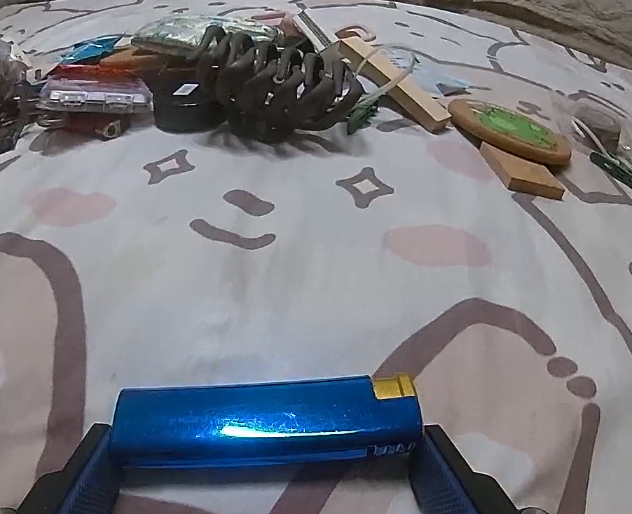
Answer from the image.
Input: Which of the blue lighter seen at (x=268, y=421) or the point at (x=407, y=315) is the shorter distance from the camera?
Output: Closer: the blue lighter seen at (x=268, y=421)
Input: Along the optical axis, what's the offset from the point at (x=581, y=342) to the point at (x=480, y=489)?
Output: Just about -2.7 inches.
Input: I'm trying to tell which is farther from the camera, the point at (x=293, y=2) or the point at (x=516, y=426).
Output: The point at (x=293, y=2).
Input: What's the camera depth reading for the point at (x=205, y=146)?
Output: 8.9 inches.
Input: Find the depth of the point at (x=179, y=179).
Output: Depth: 7.9 inches.
